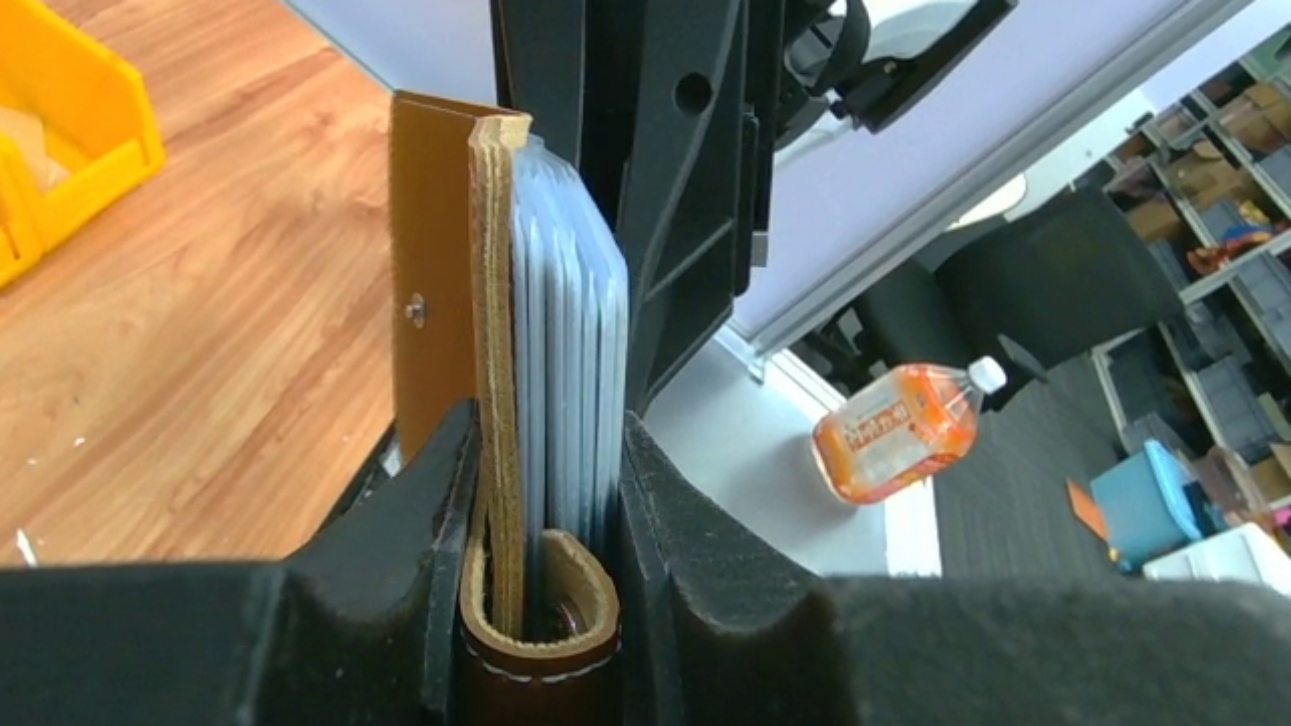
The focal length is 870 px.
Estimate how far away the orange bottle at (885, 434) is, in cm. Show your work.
Physical size ≈ 20.0 cm
Edges: (821, 468), (1003, 374)
Apparent size = √((1003 − 821)² + (468 − 374)²) = 205 px
Depth = focal length × physical size ÷ apparent size = 870 × 20.0 ÷ 205 = 84.9 cm
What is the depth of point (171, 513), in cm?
48.5
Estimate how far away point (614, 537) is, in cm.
10.9
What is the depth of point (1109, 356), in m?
4.76
